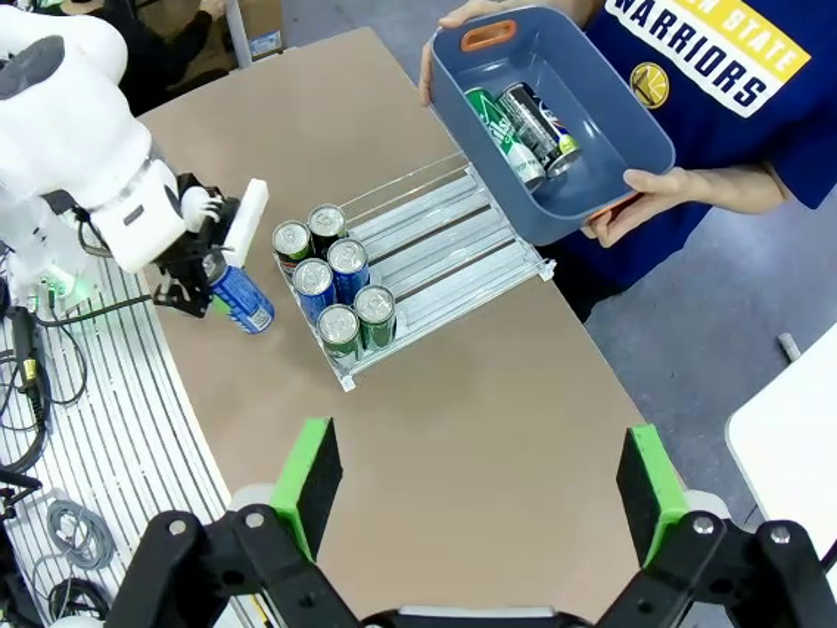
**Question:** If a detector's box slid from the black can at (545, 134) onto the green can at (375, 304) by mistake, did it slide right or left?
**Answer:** Left.

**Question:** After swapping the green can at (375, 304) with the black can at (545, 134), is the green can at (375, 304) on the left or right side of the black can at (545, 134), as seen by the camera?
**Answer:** Right.

